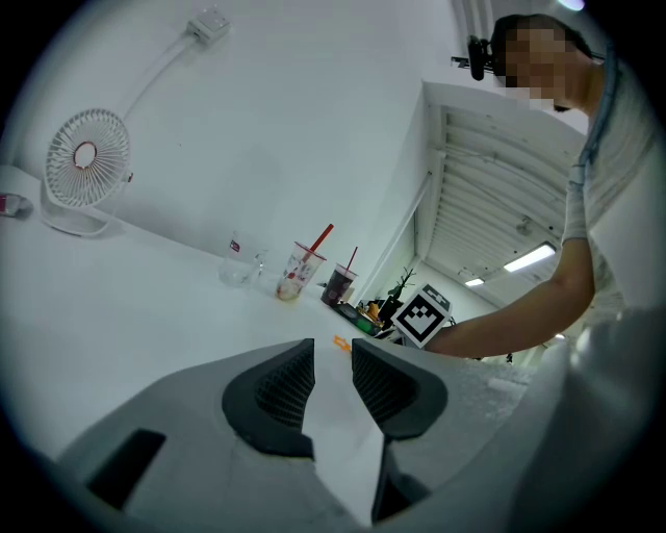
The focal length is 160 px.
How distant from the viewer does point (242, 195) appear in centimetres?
43.2

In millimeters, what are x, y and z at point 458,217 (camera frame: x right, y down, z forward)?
(2209, -804, 2281)

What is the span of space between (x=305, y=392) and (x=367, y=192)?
3.323ft

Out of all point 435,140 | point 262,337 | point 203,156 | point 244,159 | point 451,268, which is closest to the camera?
point 262,337

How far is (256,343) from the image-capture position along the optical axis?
0.20m

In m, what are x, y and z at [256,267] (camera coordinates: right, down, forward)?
(-0.151, 0.008, 0.296)

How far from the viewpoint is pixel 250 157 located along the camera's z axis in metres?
0.39

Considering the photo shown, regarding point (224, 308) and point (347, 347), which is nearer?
point (224, 308)

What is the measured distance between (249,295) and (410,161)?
152.8 cm

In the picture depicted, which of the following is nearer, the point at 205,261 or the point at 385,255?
the point at 205,261

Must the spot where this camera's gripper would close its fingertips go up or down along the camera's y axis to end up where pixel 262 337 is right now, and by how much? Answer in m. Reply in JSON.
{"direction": "down", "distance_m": 0.063}

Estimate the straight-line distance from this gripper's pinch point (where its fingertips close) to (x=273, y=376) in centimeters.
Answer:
5.9

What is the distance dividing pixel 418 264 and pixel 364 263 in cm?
405.0

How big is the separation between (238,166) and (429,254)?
522.1 cm

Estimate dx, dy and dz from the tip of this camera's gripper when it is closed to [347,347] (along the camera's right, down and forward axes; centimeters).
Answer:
(2.5, 13.6, 21.7)

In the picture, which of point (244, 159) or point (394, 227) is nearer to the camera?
point (244, 159)

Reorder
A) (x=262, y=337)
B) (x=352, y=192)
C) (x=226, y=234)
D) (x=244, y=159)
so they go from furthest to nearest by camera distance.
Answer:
(x=352, y=192), (x=226, y=234), (x=244, y=159), (x=262, y=337)

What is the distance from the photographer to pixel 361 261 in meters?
1.37

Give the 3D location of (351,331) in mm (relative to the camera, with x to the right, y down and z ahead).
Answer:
(52, 192, 416)

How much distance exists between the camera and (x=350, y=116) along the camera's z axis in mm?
535

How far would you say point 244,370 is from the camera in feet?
0.20

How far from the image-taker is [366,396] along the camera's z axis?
87mm

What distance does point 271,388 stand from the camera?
0.198 feet

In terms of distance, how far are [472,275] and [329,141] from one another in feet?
16.55

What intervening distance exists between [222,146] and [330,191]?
1.562ft

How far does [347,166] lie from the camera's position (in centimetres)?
68.3

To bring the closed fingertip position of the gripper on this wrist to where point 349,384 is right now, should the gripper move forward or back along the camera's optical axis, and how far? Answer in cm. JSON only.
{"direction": "forward", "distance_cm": 10.5}
